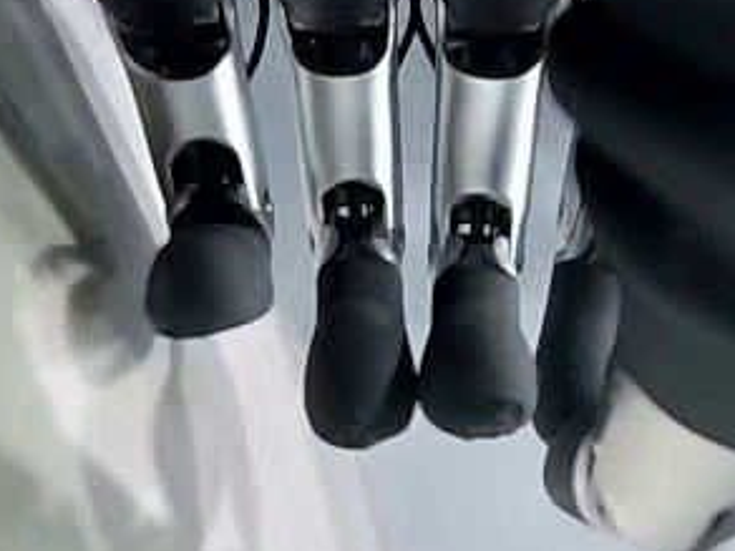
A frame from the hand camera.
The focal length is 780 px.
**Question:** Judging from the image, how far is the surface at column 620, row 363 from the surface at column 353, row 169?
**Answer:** Looks like 65 mm.

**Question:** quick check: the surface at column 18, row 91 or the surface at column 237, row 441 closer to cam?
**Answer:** The surface at column 18, row 91 sits closer.

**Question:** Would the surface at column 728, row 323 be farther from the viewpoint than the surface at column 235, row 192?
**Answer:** No.

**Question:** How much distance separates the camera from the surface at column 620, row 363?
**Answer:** It's 83 mm away.

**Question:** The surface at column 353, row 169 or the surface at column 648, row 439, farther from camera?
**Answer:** I'd go with the surface at column 353, row 169.

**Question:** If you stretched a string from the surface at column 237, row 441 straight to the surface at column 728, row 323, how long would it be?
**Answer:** My estimate is 137 mm.

